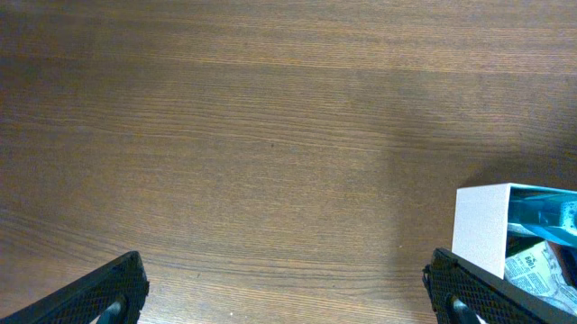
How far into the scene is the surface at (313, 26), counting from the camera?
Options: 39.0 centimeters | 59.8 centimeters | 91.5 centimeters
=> 39.0 centimeters
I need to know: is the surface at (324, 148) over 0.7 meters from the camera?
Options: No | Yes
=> No
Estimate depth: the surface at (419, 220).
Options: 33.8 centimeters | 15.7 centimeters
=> 33.8 centimeters
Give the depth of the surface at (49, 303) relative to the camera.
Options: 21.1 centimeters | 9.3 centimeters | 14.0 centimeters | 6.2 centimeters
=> 6.2 centimeters
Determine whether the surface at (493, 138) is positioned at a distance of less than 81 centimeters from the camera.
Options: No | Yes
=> Yes
